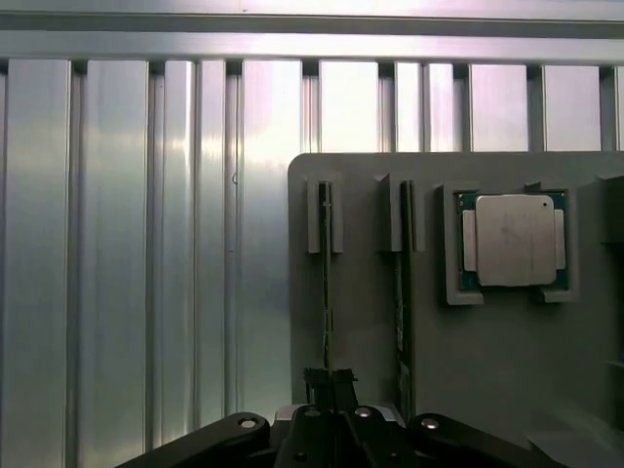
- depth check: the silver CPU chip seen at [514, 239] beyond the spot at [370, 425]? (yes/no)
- Yes.
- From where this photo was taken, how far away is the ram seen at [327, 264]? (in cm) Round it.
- Close to 17 cm.
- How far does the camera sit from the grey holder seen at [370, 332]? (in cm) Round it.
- Its depth is about 19 cm.
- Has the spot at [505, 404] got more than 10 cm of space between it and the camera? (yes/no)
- Yes.
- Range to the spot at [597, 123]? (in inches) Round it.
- 8 in or so.
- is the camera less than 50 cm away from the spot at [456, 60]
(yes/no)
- Yes.
